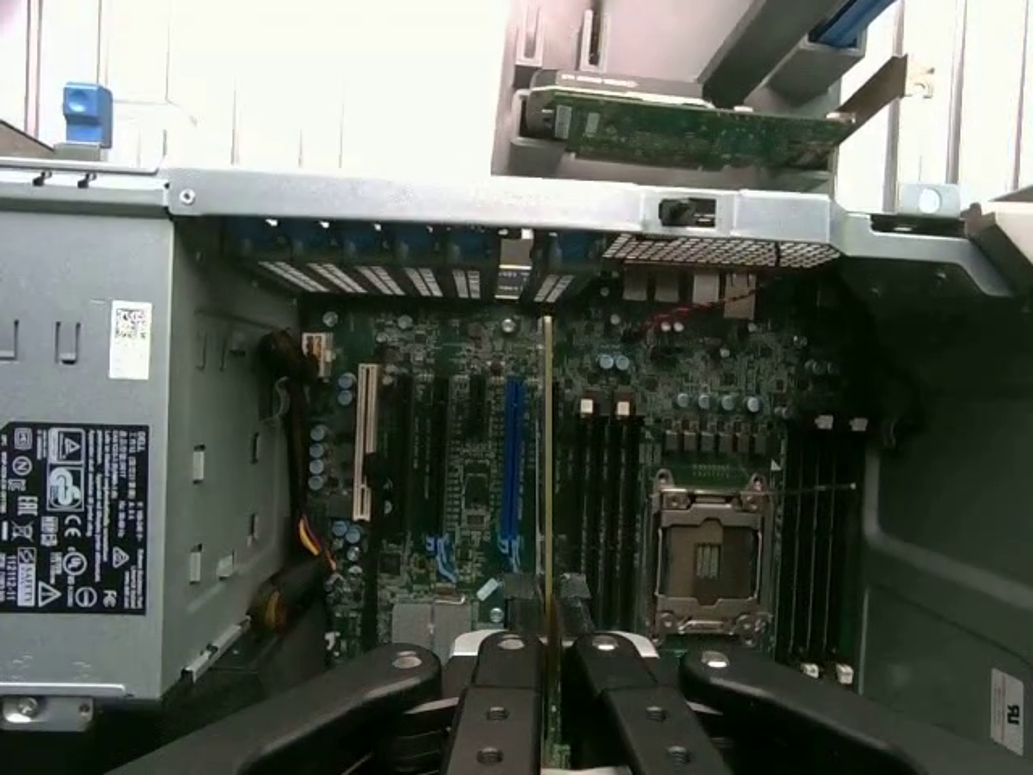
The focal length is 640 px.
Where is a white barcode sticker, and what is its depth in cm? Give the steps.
Pixel: (131, 315)
Edges: (128, 377), (132, 302)
Size in pixels = √((132 - 128)² + (377 - 302)²) = 75 px
True size ≈ 2.6 cm
Distance from the camera = focal length · true size / size in pixels = 640 · 2.6 / 75 = 22.2 cm
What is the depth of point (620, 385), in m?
0.370
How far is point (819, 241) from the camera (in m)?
0.218
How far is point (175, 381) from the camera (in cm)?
22.0
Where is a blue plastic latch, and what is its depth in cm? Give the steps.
Pixel: (87, 105)
Edges: (87, 84), (87, 142)
Size in pixels = 142 - 84 = 58 px
True size ≈ 1.9 cm
Distance from the camera = focal length · true size / size in pixels = 640 · 1.9 / 58 = 21.0 cm
